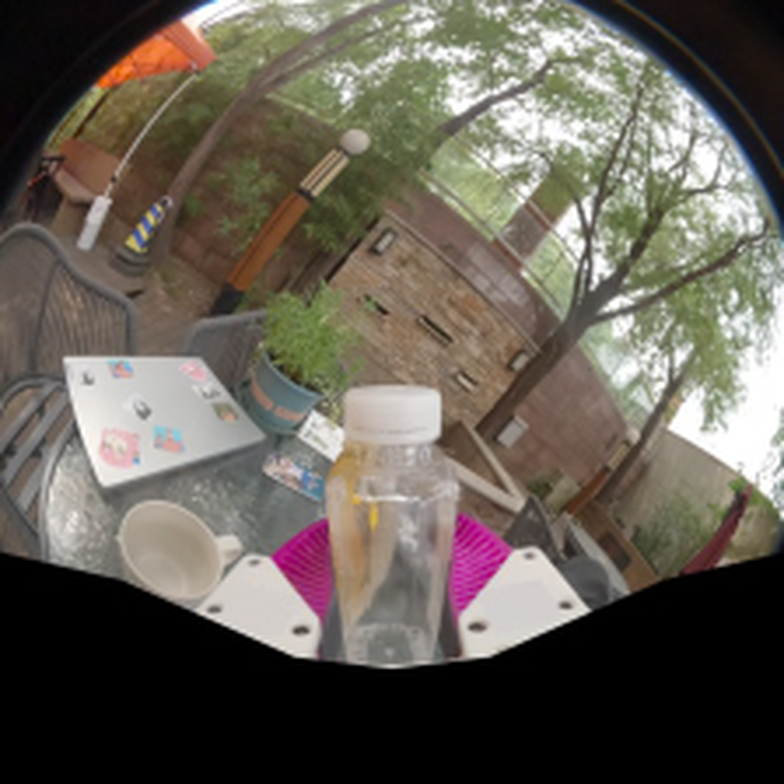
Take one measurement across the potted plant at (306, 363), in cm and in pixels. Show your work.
Actual size ~ 27.1 cm
Edge pixels: (291, 429), (324, 289)
Size in the image = sqrt((324 - 291)**2 + (429 - 289)**2) = 144 px
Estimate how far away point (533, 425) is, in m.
4.102
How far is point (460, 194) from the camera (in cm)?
299.1
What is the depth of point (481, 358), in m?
3.639
